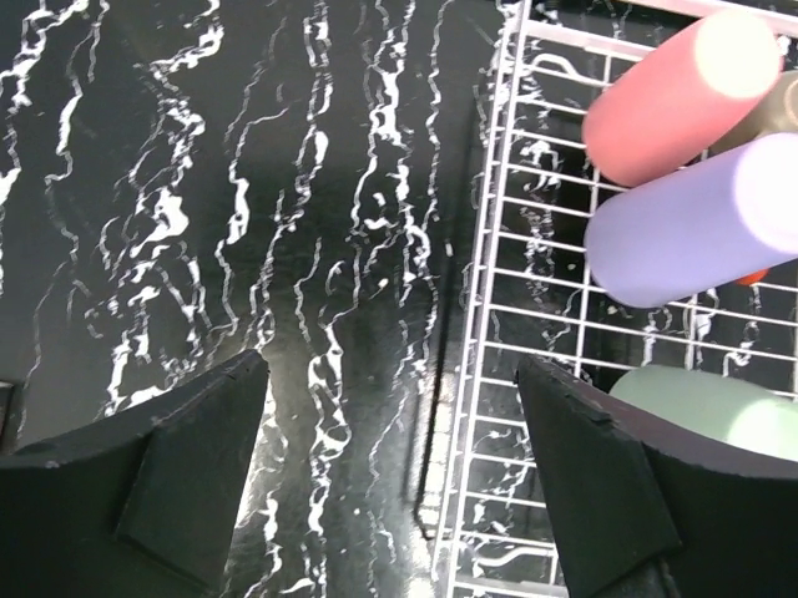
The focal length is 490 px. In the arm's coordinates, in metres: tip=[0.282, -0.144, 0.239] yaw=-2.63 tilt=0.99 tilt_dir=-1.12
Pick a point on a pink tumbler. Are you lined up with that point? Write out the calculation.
Pink tumbler: at (693, 87)
Spot straight below the gripper: (370, 363)
Offset right in the image ≈ 0.172 m
Offset up in the image ≈ 0.152 m
Image right, in the arm's axes = (cos(yaw), sin(yaw)) = (cos(-2.63), sin(-2.63)) = (-0.872, -0.490)
Image up, in the arm's axes = (-sin(yaw), cos(yaw)) = (0.490, -0.872)
Move = offset right × image right + offset up × image up = 0.172 × (-0.872, -0.490) + 0.152 × (0.490, -0.872) = (-0.076, -0.217) m
Goal = tip + move = (0.282, -0.144) + (-0.076, -0.217) = (0.206, -0.361) m
Length of the move = √((-0.076)² + (-0.217)²) = 0.230 m
Lined up (within 0.02 m)? 0.230 ≥ 0.02, so no
